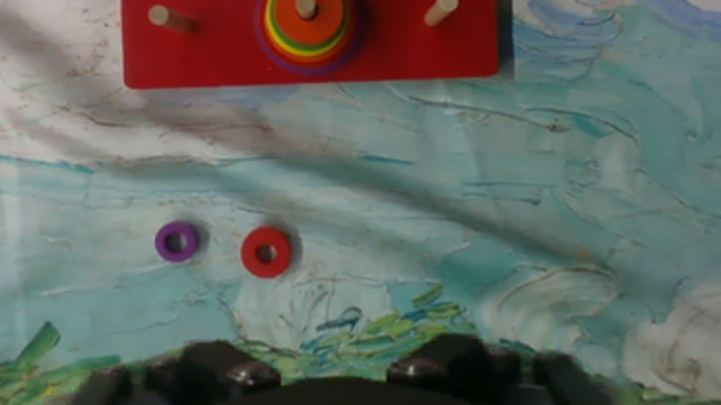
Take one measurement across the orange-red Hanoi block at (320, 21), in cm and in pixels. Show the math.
Physical size ≈ 17.9 cm
Edges: (122, 28), (496, 16)
Size in pixels = √((496 − 122)² + (28 − 16)²) = 374 px
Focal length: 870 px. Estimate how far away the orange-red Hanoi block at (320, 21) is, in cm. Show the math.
Depth = focal length × physical size ÷ size in pixels = 870 × 17.9 ÷ 374 = 41.6 cm
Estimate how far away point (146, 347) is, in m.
0.423
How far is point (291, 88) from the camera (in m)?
0.427
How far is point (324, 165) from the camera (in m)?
0.426
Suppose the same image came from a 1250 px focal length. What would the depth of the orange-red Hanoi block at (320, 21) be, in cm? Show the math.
Depth = focal length × physical size ÷ size in pixels = 1250 × 17.9 ÷ 374 = 59.8 cm
